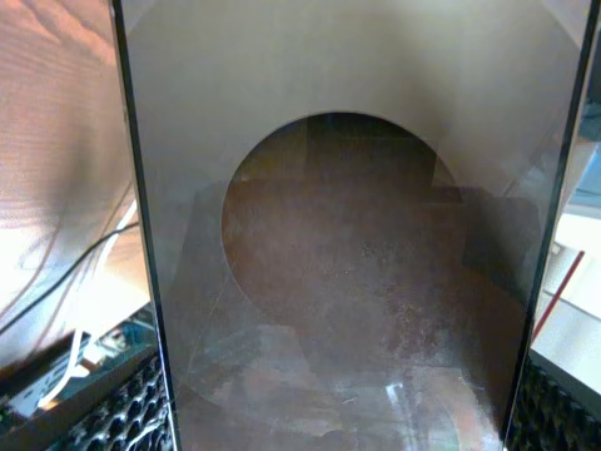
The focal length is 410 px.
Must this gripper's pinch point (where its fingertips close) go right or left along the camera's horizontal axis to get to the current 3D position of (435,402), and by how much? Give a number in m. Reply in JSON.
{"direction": "right", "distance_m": 0.021}

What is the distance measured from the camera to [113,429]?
0.271ft

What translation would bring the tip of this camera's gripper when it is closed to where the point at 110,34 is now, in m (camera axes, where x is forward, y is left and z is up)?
(0.284, 0.177, 0.204)

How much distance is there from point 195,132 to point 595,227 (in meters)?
2.436

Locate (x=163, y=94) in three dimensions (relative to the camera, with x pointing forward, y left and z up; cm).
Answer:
(7.4, 2.4, 2.3)

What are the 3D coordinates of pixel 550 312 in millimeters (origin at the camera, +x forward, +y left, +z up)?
(2730, -1788, -624)

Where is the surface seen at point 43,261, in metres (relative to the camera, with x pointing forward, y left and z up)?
(0.462, 0.273, -0.038)

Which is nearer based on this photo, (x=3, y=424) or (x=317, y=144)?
(x=317, y=144)

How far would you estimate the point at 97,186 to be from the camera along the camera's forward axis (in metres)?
0.490

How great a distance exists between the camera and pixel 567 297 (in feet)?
8.684

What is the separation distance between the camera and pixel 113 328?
0.830 metres

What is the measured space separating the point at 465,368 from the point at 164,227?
0.069 meters

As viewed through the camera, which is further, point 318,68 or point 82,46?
point 82,46

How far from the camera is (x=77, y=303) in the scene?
1.974ft

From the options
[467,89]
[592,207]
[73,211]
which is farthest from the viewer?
[592,207]

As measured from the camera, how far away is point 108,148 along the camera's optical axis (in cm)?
47.3

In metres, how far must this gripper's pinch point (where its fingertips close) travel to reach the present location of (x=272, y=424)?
0.020

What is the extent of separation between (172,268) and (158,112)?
0.031 metres

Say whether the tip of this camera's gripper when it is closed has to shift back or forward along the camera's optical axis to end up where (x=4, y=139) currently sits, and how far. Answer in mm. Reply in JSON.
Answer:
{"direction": "forward", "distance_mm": 231}

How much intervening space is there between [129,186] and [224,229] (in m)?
0.540

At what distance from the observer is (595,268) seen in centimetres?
247.9

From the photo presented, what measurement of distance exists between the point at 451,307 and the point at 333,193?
3.4cm

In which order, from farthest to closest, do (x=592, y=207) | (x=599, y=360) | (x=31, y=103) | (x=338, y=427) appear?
(x=599, y=360), (x=592, y=207), (x=31, y=103), (x=338, y=427)

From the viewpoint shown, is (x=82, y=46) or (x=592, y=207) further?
(x=592, y=207)

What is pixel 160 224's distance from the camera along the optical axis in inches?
3.23

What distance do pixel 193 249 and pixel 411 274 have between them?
44mm

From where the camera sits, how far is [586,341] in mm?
2506
